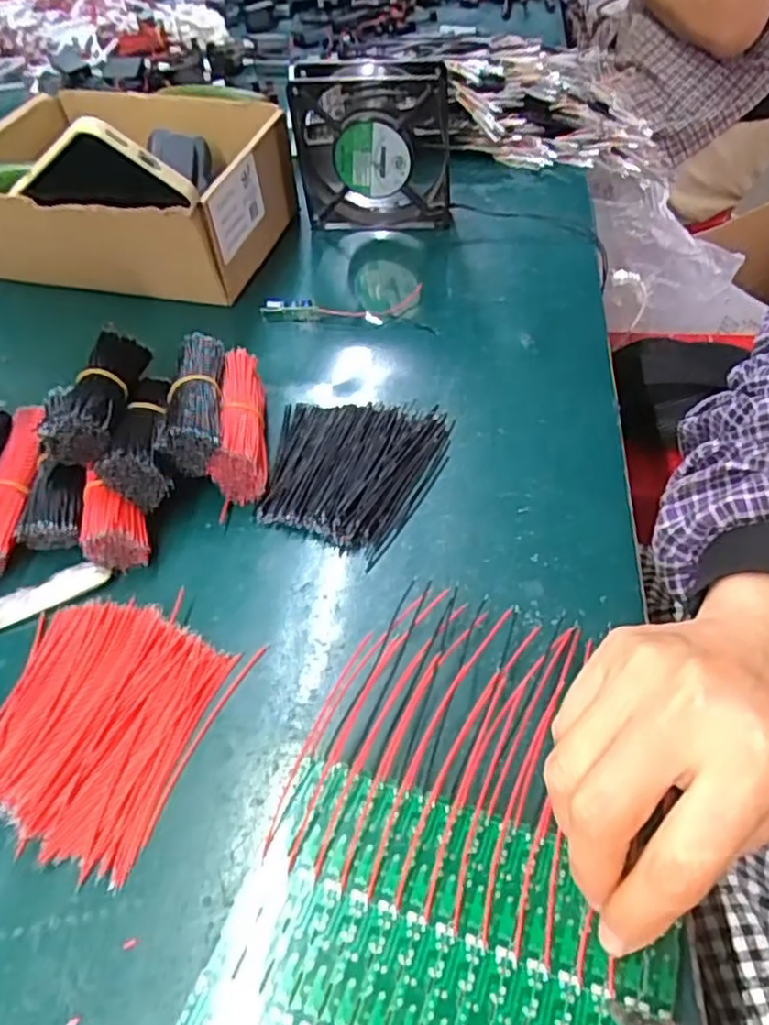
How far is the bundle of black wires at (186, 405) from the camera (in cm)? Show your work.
Edge pixels: (216, 338), (179, 473)
True size ~ 8.3 cm
Size in the image = sqrt((216 - 179)**2 + (473 - 338)**2) = 140 px
Focal length ~ 700 px
Distance from the camera = focal length * true size / size in the image = 700 * 8.3 / 140 = 41.5 cm
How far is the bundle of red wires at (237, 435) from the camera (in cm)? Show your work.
Edge pixels: (239, 348), (239, 506)
True size ~ 9.6 cm
Size in the image = 506 - 348 = 158 px
Distance from the camera = focal length * true size / size in the image = 700 * 9.6 / 158 = 42.5 cm
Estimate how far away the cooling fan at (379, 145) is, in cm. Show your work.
Edge pixels: (368, 60), (368, 230)
True size ~ 13.9 cm
Size in the image = 230 - 60 = 170 px
Distance from the camera = focal length * true size / size in the image = 700 * 13.9 / 170 = 57.2 cm
